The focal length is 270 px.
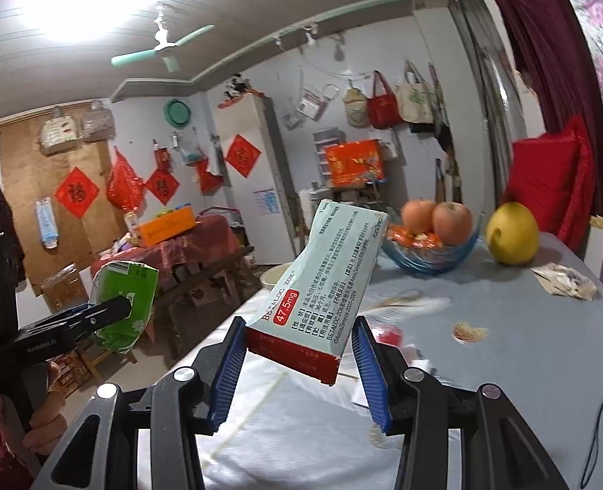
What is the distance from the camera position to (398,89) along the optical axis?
195.0 centimetres

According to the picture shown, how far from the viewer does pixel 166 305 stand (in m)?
1.402

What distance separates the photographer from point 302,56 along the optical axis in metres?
2.230

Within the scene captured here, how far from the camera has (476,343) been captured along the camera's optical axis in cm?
30.1

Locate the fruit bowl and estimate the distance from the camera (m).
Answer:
(427, 259), 0.500 m

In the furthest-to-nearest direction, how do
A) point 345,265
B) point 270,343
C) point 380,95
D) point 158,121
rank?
point 158,121 > point 380,95 > point 345,265 > point 270,343

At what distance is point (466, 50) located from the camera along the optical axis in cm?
146.5

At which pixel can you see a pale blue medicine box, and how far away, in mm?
(321,290), 122 mm

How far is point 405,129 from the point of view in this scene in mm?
2117

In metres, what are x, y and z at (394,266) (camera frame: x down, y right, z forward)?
(0.049, 0.219, 0.610)

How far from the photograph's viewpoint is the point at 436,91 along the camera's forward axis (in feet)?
5.990

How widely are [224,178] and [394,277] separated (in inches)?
109.09

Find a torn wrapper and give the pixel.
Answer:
[563, 281]

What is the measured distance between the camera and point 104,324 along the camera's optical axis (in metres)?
0.162

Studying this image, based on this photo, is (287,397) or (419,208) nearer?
(287,397)

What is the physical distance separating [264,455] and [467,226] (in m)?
0.474

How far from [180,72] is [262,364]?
2.758 metres

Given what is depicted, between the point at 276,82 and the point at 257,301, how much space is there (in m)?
2.581

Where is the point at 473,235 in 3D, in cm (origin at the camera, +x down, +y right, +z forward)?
(-2.1, 33.8, 45.5)

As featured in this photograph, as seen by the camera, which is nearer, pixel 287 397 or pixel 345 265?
pixel 345 265
